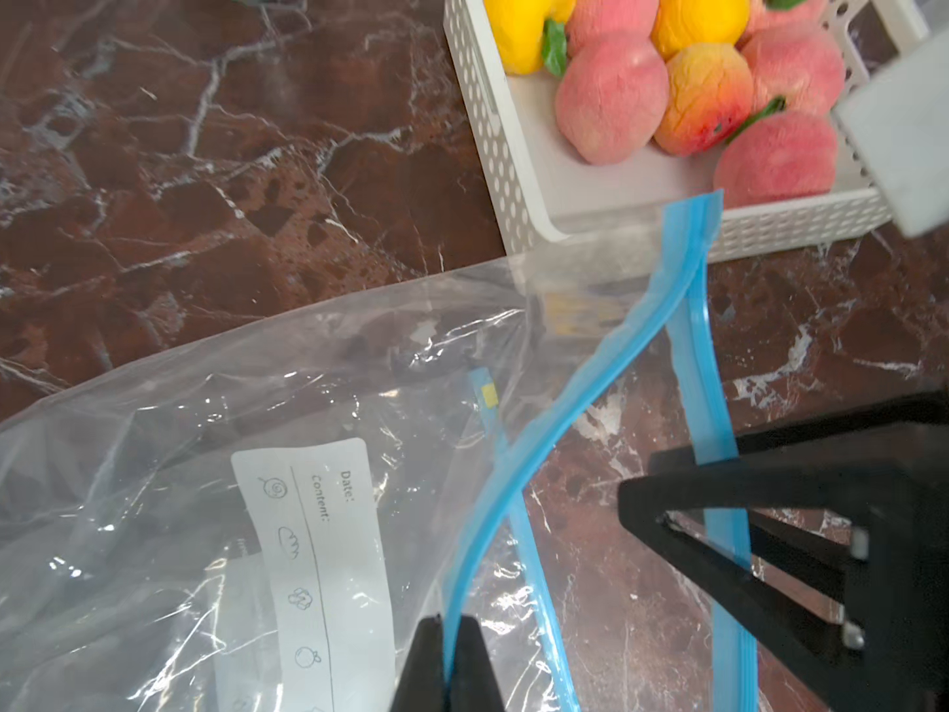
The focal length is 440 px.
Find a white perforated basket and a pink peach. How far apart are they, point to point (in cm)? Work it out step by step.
White perforated basket: pixel (610, 189), depth: about 34.9 cm
Pink peach: pixel (615, 86), depth: about 29.5 cm
Difference across the image: about 4.5 cm
Depth difference = 34.9 - 29.5 = 5.4 cm
Total distance = sqrt(difference across the image^2 + depth difference^2) = sqrt(4.5^2 + 5.4^2) = 7.0 cm
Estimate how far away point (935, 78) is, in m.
0.08
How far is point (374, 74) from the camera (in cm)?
34.6
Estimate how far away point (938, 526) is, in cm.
8.3
